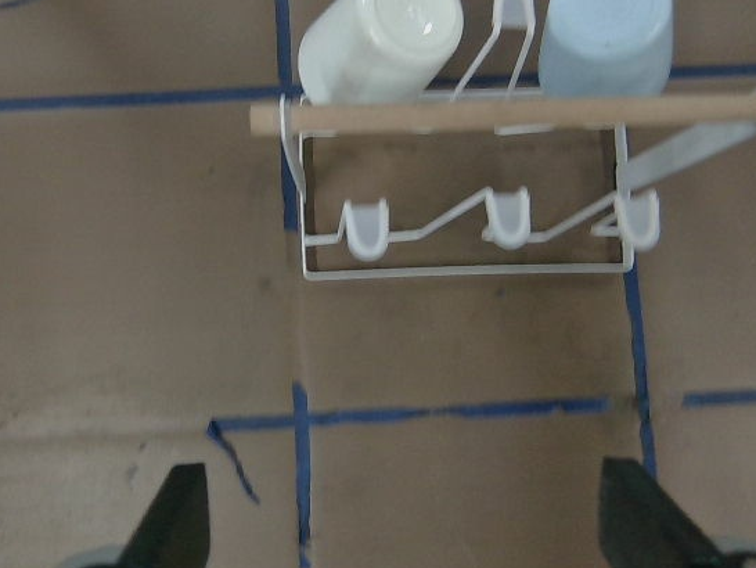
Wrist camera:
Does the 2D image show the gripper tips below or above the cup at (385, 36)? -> Below
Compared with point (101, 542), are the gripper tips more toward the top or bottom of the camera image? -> Top
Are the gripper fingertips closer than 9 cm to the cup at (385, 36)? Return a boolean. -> False
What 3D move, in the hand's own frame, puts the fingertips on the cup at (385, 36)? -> Right 0.3 cm, up 13.9 cm, forward 16.3 cm
